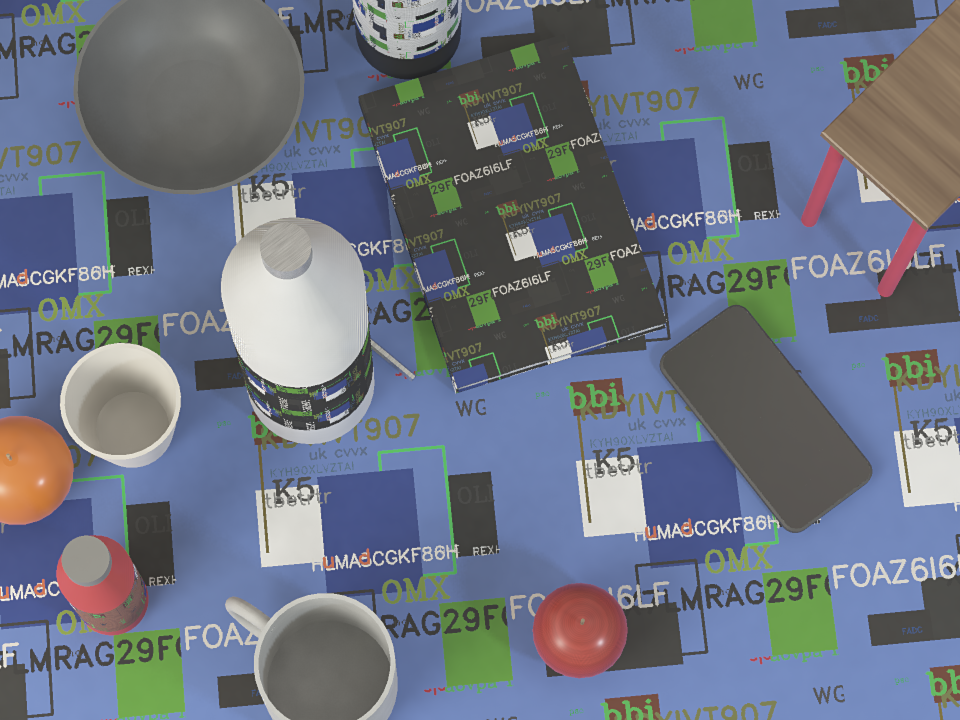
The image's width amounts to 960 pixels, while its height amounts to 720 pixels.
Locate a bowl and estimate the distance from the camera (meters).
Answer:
[188, 91], 1.944 meters

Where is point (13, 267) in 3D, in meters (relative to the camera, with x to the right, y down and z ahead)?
(-0.327, -0.065, 1.913)

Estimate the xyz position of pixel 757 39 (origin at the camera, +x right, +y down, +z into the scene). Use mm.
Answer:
(200, -230, 1964)

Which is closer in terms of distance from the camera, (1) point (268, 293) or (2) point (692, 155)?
(1) point (268, 293)

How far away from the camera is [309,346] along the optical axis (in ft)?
5.43

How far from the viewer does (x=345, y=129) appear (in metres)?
1.94

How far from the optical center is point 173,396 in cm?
182.9

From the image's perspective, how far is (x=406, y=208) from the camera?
1.91 m

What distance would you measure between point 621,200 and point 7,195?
0.43 meters

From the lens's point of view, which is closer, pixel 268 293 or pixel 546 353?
pixel 268 293

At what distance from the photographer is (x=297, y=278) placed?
160.7 centimetres

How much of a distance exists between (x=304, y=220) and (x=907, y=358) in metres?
0.47

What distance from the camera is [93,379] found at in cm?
184.5

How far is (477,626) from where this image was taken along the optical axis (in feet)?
6.07

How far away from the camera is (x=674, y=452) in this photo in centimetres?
188.4

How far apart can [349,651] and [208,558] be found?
0.12 m

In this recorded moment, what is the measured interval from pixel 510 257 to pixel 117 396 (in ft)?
0.95

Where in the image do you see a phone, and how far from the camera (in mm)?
[765, 418], 1882 mm

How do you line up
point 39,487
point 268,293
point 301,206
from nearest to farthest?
point 268,293 → point 39,487 → point 301,206
